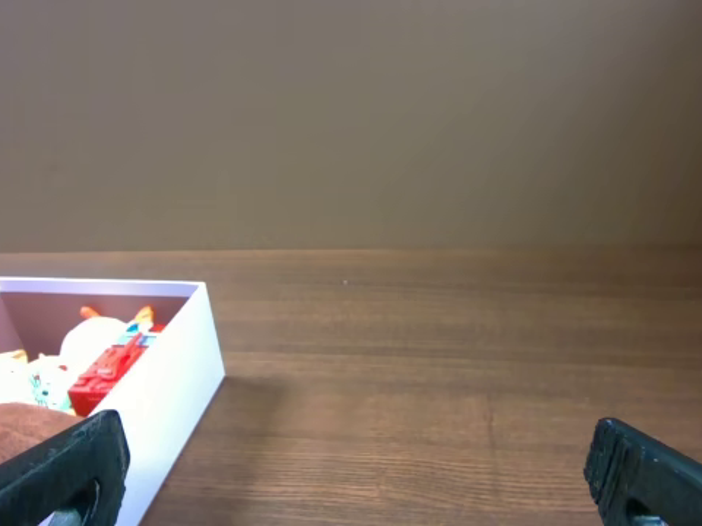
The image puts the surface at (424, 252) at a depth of 622 mm.
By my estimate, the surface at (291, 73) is 549 mm from the camera.
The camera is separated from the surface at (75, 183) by 640 mm.
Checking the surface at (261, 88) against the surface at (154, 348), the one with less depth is the surface at (154, 348).
